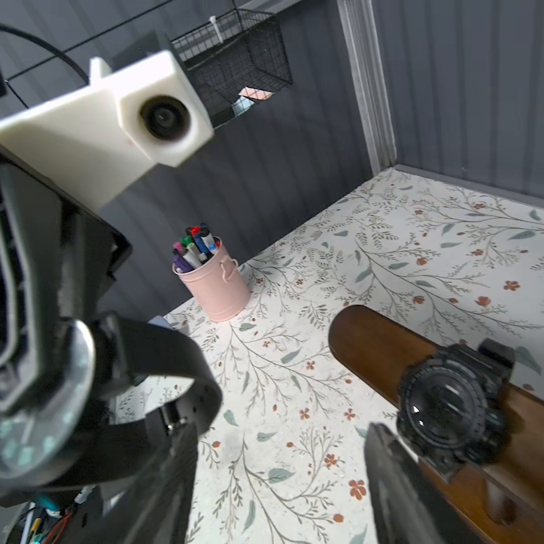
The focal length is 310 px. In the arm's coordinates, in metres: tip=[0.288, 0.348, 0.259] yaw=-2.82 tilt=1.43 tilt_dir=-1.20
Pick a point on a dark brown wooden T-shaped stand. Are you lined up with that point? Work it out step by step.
Dark brown wooden T-shaped stand: pixel (370, 339)
Going straight down, the gripper lands: below the picture
Offset right in the picture ≈ 0.033 m
Offset up in the picture ≈ 0.109 m
Picture right, in the arm's axes = (cos(yaw), sin(yaw)) = (cos(-2.82), sin(-2.82)) = (-0.949, -0.316)
Picture up, in the arm's axes = (-sin(yaw), cos(yaw)) = (0.316, -0.949)
Move = offset right * picture right + offset up * picture up = 0.033 * (-0.949, -0.316) + 0.109 * (0.316, -0.949) = (0.003, -0.114) m
New position = tip + move = (0.288, 0.348) + (0.003, -0.114) = (0.291, 0.234) m
Length of the move = sqrt(0.003^2 + (-0.114)^2) = 0.114 m
Lined up (within 0.02 m)? 0.114 >= 0.02, so no
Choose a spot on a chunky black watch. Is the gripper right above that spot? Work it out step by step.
Chunky black watch: pixel (450, 410)
Going straight down, the gripper lands: below the picture
Offset right in the picture ≈ 0.064 m
Offset up in the picture ≈ 0.046 m
Picture right, in the arm's axes = (cos(yaw), sin(yaw)) = (cos(-2.82), sin(-2.82)) = (-0.949, -0.316)
Picture up, in the arm's axes = (-sin(yaw), cos(yaw)) = (0.316, -0.949)
Move = offset right * picture right + offset up * picture up = 0.064 * (-0.949, -0.316) + 0.046 * (0.316, -0.949) = (-0.046, -0.064) m
New position = tip + move = (0.288, 0.348) + (-0.046, -0.064) = (0.242, 0.284) m
Length of the move = sqrt((-0.046)^2 + (-0.064)^2) = 0.079 m
Lined up (within 0.02 m)? 0.079 >= 0.02, so no
